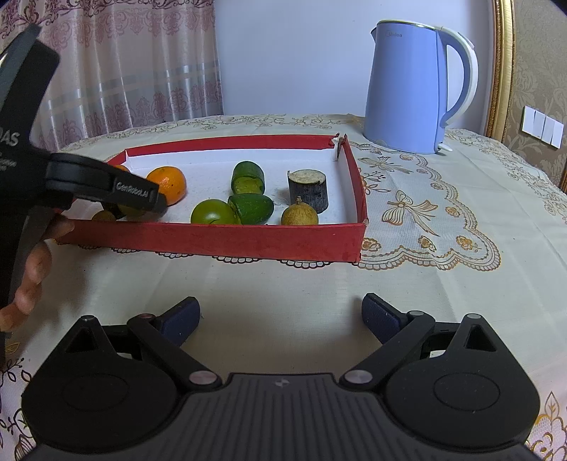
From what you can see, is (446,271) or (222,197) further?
(222,197)

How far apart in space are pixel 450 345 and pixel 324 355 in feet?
0.262

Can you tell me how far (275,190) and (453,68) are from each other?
3.074ft

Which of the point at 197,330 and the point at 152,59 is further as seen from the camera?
the point at 152,59

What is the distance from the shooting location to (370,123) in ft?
1.372

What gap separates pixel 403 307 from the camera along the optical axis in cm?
15.1

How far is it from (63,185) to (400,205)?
275 mm

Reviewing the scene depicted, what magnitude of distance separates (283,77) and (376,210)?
104.1 cm

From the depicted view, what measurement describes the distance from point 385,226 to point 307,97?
1.007 m

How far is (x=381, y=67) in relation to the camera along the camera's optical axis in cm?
35.2

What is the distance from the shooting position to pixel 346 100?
0.970 m

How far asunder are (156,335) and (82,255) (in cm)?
19.4

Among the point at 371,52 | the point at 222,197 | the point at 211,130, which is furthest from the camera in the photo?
the point at 371,52

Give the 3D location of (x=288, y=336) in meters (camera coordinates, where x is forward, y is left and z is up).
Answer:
(0.142, -0.004, -0.057)

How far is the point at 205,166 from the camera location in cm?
32.7

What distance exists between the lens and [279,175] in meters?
0.297

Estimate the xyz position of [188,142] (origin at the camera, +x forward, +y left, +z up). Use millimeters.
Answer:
(330, 125, 128)

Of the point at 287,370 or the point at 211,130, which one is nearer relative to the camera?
the point at 287,370

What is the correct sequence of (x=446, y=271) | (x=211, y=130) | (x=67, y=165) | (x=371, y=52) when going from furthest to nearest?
(x=371, y=52), (x=211, y=130), (x=446, y=271), (x=67, y=165)

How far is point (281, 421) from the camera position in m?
0.043

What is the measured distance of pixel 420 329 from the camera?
0.076 metres

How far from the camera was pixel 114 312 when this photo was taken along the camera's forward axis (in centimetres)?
15.1

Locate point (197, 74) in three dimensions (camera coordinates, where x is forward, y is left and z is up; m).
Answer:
(1.100, 0.415, 0.806)
